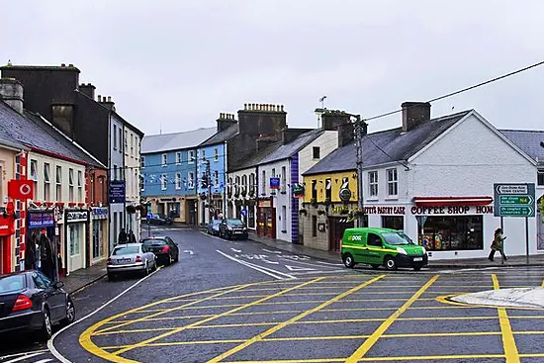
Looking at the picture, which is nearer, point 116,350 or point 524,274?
point 116,350

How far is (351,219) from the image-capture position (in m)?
38.9

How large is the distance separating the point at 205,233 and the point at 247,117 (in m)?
13.6

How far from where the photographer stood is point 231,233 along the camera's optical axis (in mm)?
56259

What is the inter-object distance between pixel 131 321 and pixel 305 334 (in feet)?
16.2

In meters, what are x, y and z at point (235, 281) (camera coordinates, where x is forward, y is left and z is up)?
(25.56, 1.35, -3.73)

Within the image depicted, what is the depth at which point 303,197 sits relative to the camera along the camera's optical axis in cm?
5030

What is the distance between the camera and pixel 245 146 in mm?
72404

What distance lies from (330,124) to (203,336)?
134 ft

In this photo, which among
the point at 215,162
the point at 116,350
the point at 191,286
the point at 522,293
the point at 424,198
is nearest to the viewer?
the point at 116,350

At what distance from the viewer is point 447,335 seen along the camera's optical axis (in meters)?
12.5

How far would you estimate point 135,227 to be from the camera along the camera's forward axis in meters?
51.7

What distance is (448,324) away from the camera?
1370 centimetres

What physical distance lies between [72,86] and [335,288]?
2391 centimetres

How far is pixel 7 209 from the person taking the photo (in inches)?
894

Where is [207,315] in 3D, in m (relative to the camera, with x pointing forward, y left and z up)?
(16.68, 1.58, -3.26)

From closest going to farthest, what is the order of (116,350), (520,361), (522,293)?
1. (520,361)
2. (116,350)
3. (522,293)

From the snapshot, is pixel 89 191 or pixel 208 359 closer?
pixel 208 359

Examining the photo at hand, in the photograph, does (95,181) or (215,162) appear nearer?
(95,181)

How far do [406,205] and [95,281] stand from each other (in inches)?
625

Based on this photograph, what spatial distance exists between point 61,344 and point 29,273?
217 centimetres

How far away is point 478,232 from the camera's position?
35.7 metres

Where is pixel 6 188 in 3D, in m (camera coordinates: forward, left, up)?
(22.73, 8.81, -0.23)
